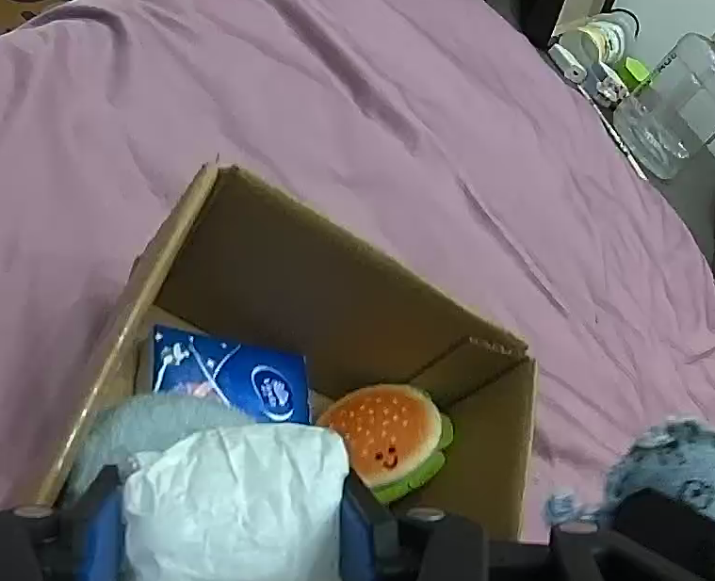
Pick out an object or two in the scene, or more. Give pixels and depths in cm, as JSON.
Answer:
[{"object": "blue denim pouch", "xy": [682, 470], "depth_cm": 17.4}, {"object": "open cardboard box", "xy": [428, 310], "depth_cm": 28.1}, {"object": "plush hamburger", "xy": [390, 442], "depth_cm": 28.6}, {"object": "blue packet", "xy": [230, 380], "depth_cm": 27.7}, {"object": "grey-blue fuzzy toy", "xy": [145, 427], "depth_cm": 19.7}]

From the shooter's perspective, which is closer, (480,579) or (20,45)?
(480,579)

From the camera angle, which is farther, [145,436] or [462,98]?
[462,98]

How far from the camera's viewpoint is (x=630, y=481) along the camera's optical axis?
0.18 meters

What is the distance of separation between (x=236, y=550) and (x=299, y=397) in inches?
6.71

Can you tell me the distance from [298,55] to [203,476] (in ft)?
1.27

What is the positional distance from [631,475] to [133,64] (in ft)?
1.06

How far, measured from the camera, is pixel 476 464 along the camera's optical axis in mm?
275

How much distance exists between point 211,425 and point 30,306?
116 millimetres

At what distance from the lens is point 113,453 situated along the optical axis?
0.19 metres

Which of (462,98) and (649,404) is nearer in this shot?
(649,404)

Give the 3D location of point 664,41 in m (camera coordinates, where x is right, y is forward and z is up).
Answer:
(0.537, 1.065, 0.417)

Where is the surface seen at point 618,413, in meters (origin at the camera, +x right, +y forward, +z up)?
(0.186, 0.466, -0.084)

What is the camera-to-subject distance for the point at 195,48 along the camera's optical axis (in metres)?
0.40

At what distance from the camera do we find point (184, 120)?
1.192 feet

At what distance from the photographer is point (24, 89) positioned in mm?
317

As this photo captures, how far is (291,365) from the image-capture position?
0.986 feet

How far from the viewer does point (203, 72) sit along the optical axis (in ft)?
1.29
